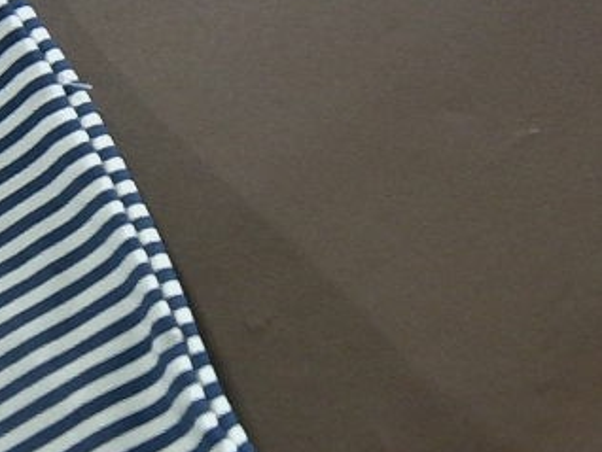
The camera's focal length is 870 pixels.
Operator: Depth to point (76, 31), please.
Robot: 20.6 cm
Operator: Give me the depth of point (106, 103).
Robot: 20.5 cm
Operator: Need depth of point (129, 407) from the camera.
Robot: 18.8 cm
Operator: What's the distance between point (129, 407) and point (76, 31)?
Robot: 9.0 cm
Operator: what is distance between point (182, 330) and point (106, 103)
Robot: 5.8 cm
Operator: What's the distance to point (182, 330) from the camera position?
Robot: 18.8 cm
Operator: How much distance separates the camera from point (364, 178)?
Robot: 20.2 cm
